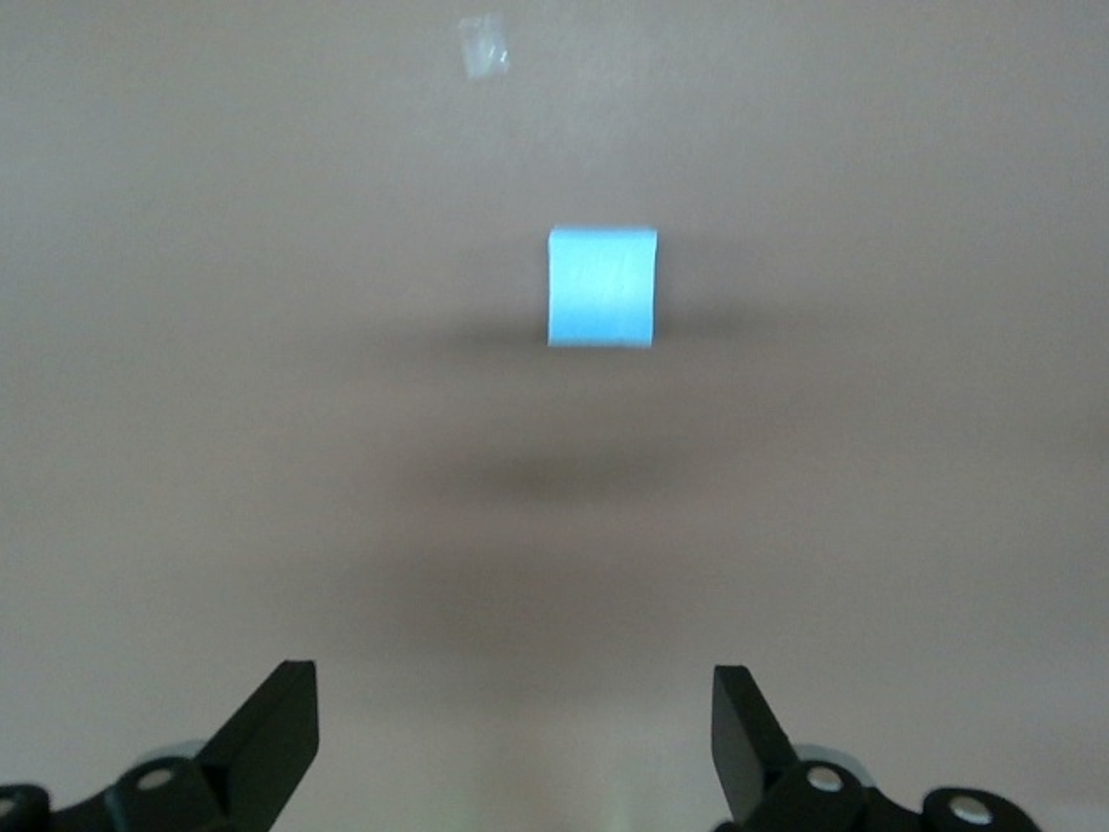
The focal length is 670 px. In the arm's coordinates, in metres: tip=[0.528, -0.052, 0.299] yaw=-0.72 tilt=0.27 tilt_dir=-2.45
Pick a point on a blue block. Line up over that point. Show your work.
Blue block: pixel (602, 267)
Going straight down, the gripper lands at: (563, 356)
Offset right in the picture ≈ 0.025 m
Offset up in the picture ≈ 0.062 m
Picture right, in the arm's axes = (cos(yaw), sin(yaw)) = (cos(-0.72), sin(-0.72)) = (0.752, -0.659)
Picture up, in the arm's axes = (-sin(yaw), cos(yaw)) = (0.659, 0.752)
Move = offset right × picture right + offset up × picture up = 0.025 × (0.752, -0.659) + 0.062 × (0.659, 0.752) = (0.060, 0.030) m
Goal = tip + move = (0.528, -0.052) + (0.060, 0.030) = (0.588, -0.022) m
Length of the move = √(0.060² + 0.030²) = 0.067 m
Already lined up (within 0.02 m)? 0.067 ≥ 0.02, so no
